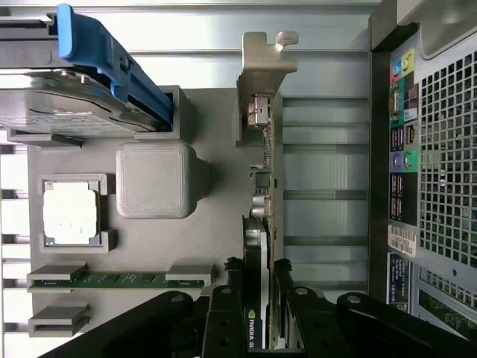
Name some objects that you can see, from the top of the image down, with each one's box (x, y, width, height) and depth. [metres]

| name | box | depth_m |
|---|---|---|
| gray plastic block | [133, 86, 62, 57] | 0.220 |
| gray fixture board | [28, 89, 234, 239] | 0.252 |
| gray plastic block | [7, 128, 76, 20] | 0.213 |
| gray plastic block | [116, 139, 93, 80] | 0.108 |
| cpu processor | [40, 174, 76, 80] | 0.236 |
| gray plastic block | [27, 261, 60, 28] | 0.236 |
| gray plastic block | [165, 263, 48, 23] | 0.236 |
| green ram stick | [29, 271, 174, 19] | 0.237 |
| gray plastic block | [28, 301, 61, 36] | 0.231 |

